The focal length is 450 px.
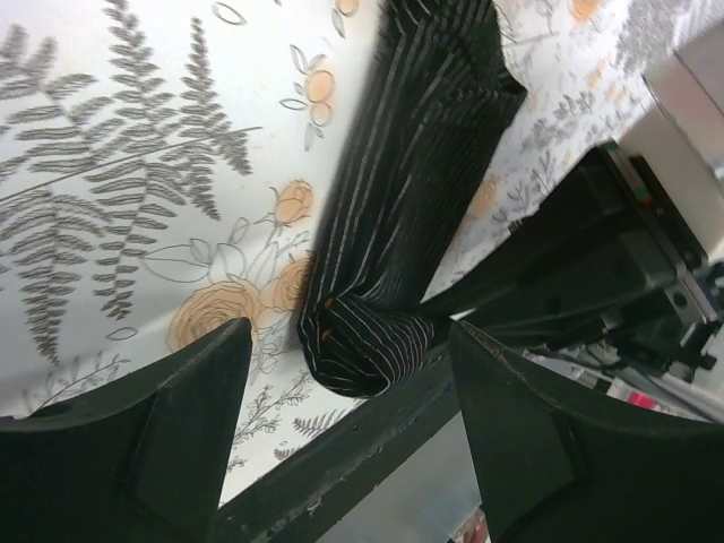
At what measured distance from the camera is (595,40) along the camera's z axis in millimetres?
298

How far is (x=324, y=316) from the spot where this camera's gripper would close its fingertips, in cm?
5.4

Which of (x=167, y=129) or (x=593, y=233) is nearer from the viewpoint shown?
(x=167, y=129)

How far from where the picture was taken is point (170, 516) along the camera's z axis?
0.086 metres

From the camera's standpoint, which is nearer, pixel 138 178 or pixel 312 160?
pixel 138 178

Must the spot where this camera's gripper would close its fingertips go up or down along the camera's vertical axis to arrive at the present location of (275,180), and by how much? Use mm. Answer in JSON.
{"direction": "up", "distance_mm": 53}

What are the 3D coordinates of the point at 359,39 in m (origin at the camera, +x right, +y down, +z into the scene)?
(0.002, -0.087, 0.163)

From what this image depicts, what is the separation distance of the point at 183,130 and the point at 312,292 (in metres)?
0.089

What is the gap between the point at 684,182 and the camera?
0.158 metres

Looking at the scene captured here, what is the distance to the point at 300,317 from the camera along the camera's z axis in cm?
20.5

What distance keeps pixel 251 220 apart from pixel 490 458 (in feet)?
0.368

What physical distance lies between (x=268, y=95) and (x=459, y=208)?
12.3 centimetres

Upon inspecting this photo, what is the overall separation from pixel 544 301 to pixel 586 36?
8.04 inches

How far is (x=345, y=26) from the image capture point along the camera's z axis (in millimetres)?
156

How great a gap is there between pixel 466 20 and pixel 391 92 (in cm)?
4.5

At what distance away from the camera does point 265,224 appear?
0.557 feet

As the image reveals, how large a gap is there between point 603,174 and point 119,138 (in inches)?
6.62

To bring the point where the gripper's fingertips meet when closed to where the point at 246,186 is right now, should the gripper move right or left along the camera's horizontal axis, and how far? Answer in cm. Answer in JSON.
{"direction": "left", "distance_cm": 3.6}

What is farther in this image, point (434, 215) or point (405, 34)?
point (434, 215)

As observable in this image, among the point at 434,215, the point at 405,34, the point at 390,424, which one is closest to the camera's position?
the point at 405,34

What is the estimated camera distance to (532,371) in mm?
98

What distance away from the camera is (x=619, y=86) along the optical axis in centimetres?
36.6

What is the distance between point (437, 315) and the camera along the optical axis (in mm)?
223

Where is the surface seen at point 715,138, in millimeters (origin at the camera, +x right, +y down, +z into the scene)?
(98, -37, 118)

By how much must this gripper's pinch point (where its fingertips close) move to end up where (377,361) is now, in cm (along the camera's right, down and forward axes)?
(1.2, 2.0, 5.0)

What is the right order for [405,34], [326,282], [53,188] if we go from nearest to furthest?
[53,188]
[405,34]
[326,282]

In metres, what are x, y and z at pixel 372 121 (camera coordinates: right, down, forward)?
(0.008, -0.063, 0.180)
